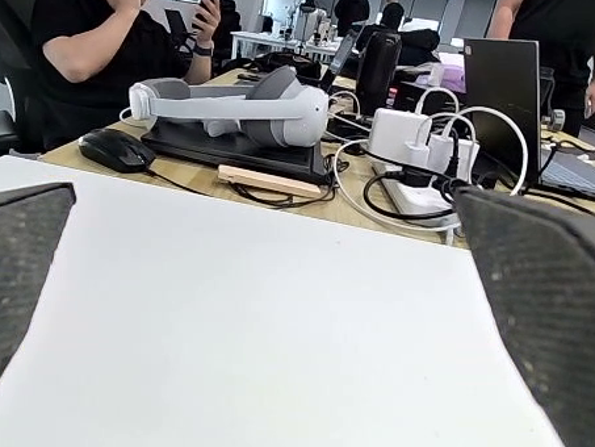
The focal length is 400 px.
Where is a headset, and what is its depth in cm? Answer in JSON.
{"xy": [280, 112], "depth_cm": 53.7}
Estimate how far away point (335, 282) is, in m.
0.342
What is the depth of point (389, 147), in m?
0.573
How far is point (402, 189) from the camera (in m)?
0.514
